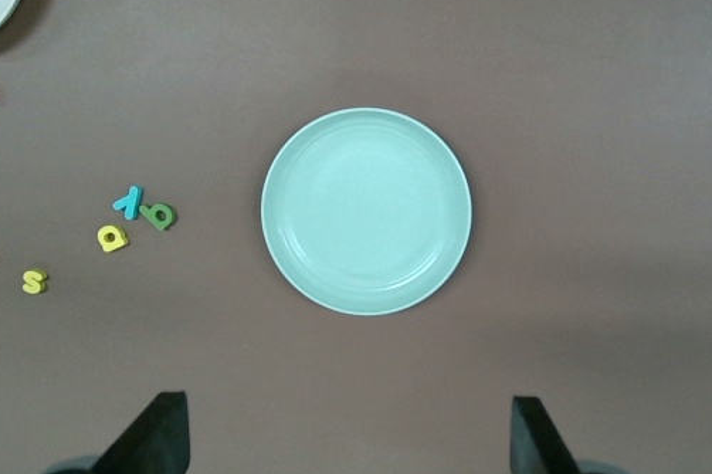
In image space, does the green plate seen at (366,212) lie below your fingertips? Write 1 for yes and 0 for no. 0.
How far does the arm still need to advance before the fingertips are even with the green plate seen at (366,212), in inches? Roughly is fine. 15 in.
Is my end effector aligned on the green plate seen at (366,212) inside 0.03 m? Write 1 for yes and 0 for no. 1
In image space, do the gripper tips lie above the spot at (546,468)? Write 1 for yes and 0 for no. 1.
